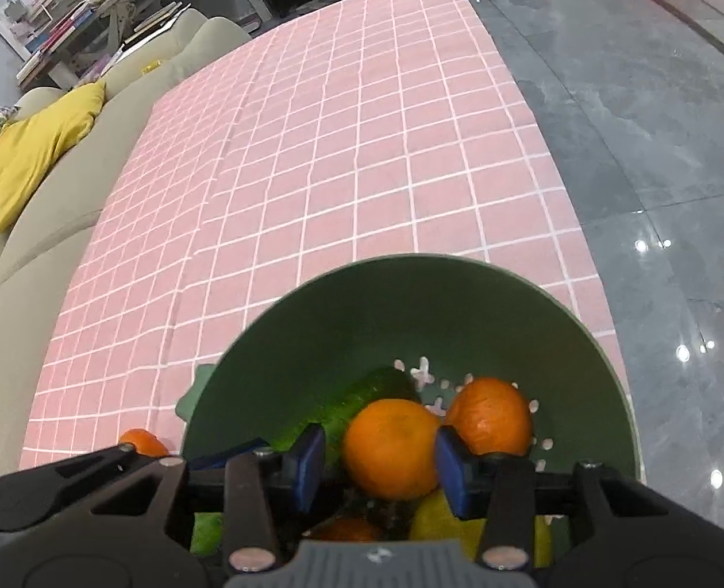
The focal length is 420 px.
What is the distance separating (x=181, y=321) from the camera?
35.9cm

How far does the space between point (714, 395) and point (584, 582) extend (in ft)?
2.118

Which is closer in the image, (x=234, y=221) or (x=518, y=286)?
(x=518, y=286)

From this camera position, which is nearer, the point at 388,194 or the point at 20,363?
the point at 388,194

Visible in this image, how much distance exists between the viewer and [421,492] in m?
0.140

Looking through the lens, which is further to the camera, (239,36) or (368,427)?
(239,36)

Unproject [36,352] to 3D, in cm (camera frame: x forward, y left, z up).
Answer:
(49.3, 47.8, -7.2)

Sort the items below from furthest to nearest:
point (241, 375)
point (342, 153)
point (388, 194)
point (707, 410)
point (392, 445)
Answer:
point (707, 410) > point (342, 153) > point (388, 194) > point (241, 375) > point (392, 445)

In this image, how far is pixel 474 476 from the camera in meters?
0.091

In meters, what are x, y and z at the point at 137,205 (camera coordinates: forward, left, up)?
(0.542, 0.316, 0.131)

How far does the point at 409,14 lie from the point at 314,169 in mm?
342

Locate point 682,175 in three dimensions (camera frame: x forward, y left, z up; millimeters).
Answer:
(658, -628, 254)

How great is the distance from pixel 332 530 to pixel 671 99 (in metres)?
1.124

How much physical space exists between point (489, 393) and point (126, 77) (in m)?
1.463

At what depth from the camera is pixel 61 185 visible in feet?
2.642

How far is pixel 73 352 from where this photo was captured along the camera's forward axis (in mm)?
430

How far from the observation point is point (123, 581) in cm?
4.3

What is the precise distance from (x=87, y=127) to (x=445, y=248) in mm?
1120

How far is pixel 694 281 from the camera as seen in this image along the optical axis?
1.825ft

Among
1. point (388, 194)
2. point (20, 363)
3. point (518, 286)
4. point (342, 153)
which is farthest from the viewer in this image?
point (20, 363)

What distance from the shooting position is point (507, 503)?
7.0cm

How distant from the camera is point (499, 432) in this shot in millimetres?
171

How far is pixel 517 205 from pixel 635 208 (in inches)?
22.20
